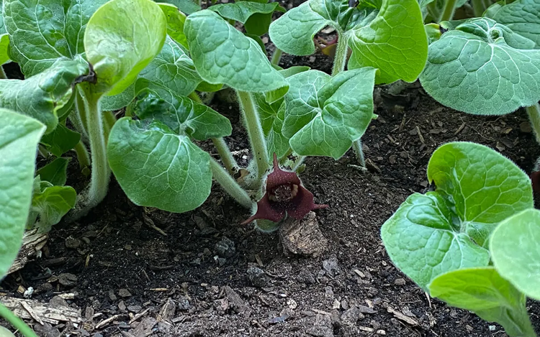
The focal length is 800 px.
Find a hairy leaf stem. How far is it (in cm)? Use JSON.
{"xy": [255, 133], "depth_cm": 34.1}
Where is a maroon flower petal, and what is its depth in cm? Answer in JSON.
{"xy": [267, 211], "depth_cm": 32.9}
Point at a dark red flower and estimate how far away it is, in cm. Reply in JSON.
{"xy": [284, 197], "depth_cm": 33.1}
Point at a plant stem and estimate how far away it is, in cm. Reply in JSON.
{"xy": [95, 148], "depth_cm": 31.3}
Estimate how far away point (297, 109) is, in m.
0.321
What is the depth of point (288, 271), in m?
0.325
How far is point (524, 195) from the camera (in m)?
0.271
